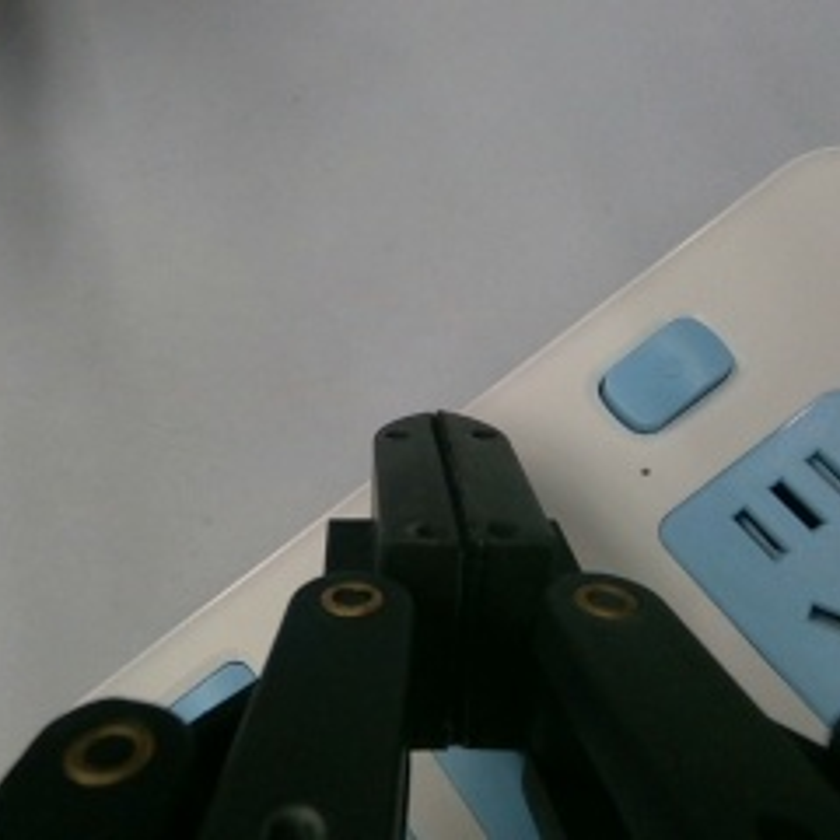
Horizontally speaking, does the strip need to move left or right to be in the middle of the image? Return JSON. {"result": "left"}
The strip remains still. In the picture, must the blue button travel down or up to get to it? Return JSON. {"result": "down"}
